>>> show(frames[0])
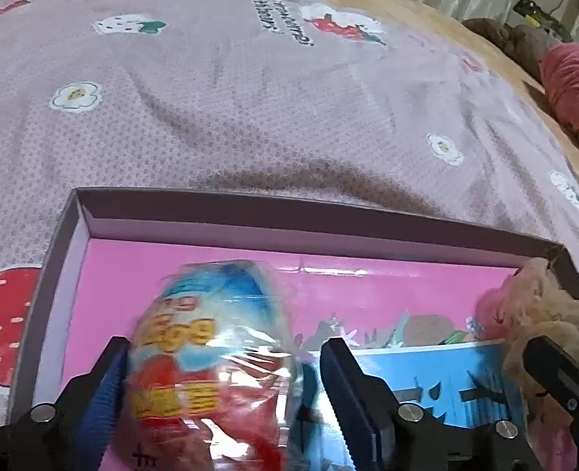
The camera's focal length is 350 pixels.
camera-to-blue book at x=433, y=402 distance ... 5 inches
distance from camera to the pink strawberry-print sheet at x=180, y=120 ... 7 inches
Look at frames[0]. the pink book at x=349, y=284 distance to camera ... 6 inches
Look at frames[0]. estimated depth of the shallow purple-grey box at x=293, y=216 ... 6 inches
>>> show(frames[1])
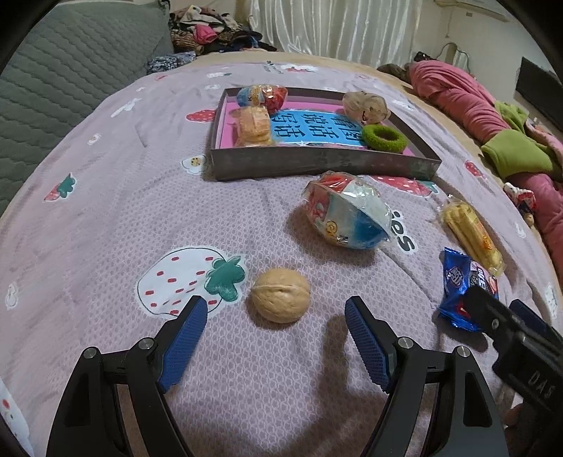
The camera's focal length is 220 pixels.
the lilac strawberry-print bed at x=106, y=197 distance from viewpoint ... 7 inches
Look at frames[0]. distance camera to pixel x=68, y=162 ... 6 inches
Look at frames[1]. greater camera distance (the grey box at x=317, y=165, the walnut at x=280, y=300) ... the grey box
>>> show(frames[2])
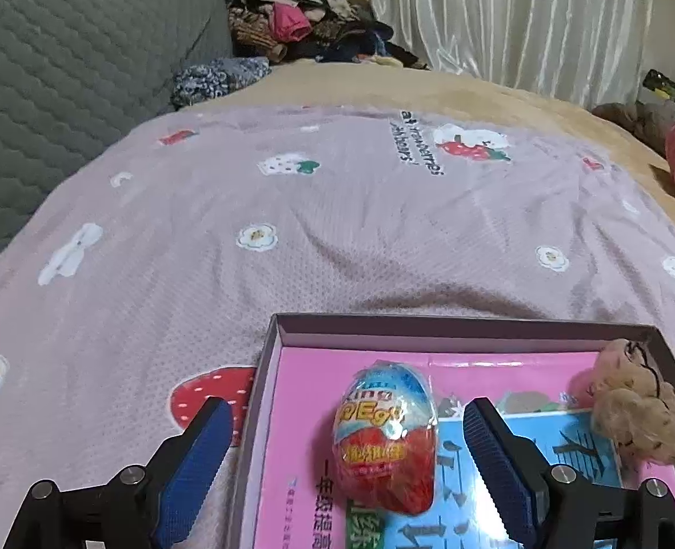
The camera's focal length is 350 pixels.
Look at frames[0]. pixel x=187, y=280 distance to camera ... 4 inches
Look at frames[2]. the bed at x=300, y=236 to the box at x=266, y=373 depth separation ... 4 inches
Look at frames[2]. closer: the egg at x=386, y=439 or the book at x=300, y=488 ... the egg
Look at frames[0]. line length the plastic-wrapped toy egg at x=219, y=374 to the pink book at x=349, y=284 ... 3 inches
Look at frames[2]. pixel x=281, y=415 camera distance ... 8 inches
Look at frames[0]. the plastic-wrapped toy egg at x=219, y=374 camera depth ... 3 inches
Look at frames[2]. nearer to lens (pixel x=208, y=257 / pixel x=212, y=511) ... pixel x=212, y=511
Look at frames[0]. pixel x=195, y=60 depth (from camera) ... 10 inches
